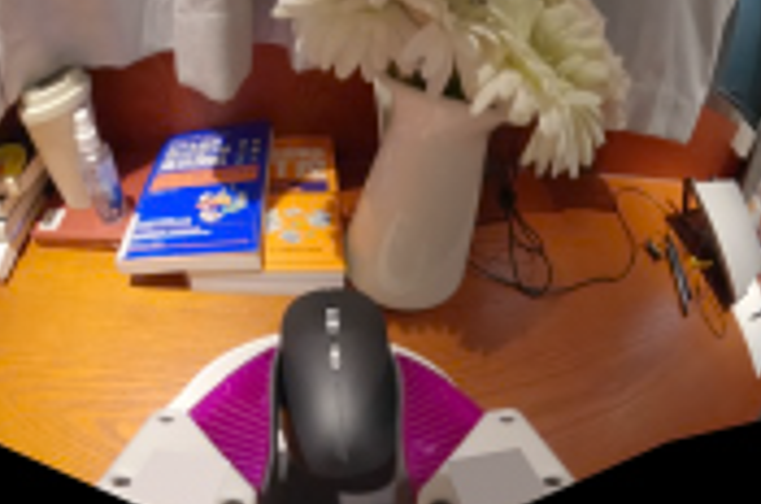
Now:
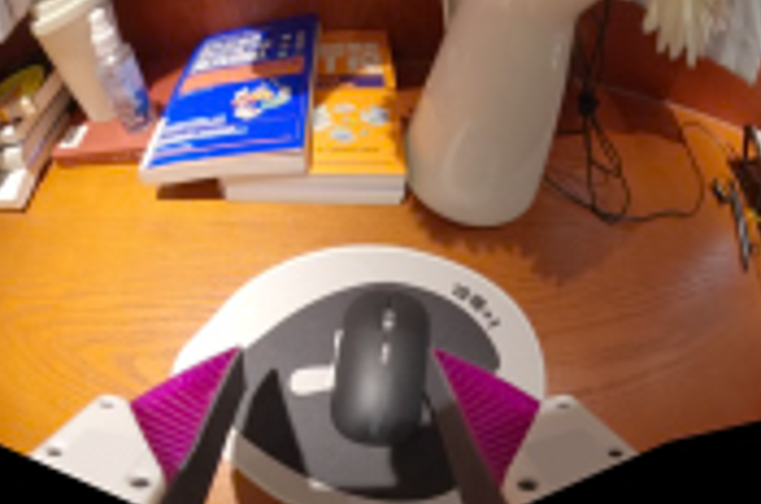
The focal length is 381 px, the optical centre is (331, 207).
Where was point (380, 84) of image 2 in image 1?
[324, 189]
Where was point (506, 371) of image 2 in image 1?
hidden
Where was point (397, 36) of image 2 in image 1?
[341, 140]
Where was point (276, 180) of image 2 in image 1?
[235, 275]
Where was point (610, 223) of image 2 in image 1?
[534, 297]
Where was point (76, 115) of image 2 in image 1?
[53, 198]
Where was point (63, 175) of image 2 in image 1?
[41, 254]
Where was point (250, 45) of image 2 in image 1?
[211, 149]
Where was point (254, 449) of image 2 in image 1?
hidden
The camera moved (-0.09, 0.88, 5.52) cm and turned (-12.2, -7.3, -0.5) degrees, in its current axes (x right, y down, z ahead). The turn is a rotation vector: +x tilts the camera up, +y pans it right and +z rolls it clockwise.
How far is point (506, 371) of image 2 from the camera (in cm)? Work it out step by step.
In image 1: hidden, so can't triangulate
Depth ≈ 22.8 cm
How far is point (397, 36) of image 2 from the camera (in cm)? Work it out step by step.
In image 1: (341, 140)
Lens distortion: too large to triangulate
Depth ≈ 41.1 cm
